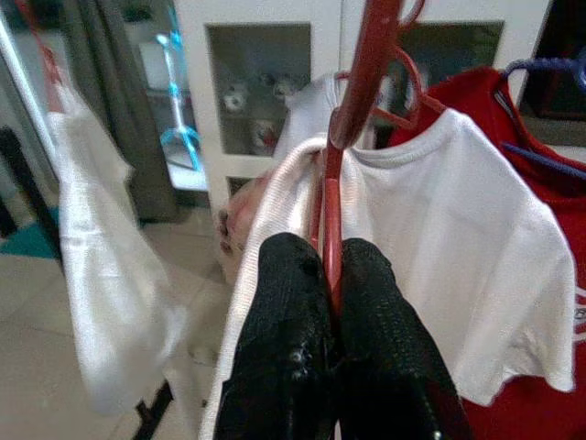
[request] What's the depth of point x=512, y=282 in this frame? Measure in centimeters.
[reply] ~30.6 centimeters
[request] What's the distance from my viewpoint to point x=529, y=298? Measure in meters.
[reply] ~0.305 meters
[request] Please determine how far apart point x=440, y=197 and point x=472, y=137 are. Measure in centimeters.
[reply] ~5.5 centimeters
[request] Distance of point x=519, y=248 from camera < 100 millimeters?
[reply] No
